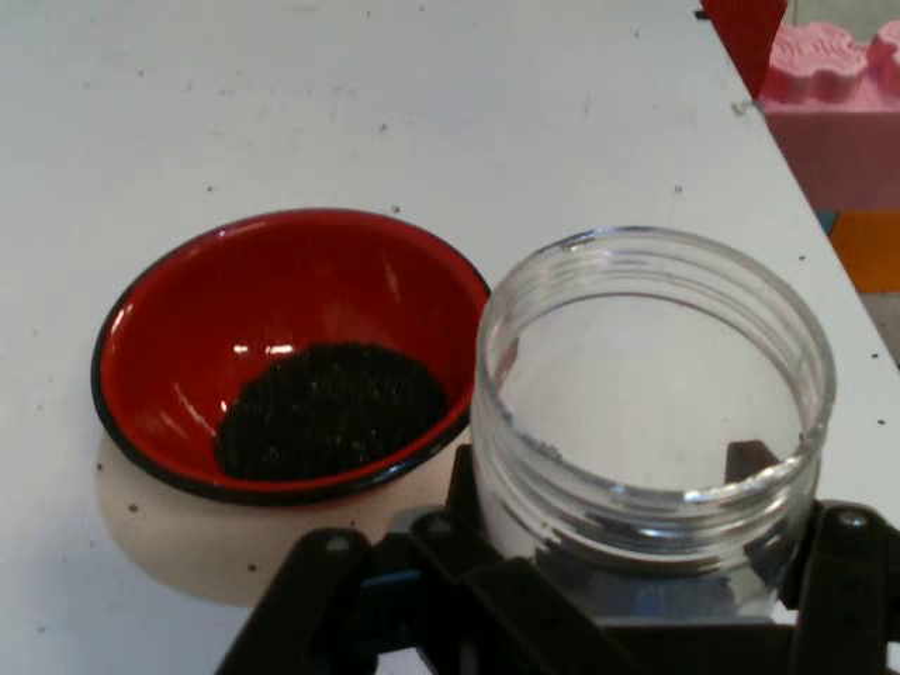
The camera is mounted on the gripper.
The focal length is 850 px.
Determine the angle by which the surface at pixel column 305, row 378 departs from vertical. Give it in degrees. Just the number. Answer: 85
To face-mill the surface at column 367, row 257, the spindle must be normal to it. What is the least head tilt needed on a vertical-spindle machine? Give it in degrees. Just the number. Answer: 65
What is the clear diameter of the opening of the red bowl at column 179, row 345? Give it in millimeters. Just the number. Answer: 139
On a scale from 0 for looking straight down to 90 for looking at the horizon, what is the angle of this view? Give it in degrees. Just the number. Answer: 43
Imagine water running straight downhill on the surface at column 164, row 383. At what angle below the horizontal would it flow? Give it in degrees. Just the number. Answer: 64
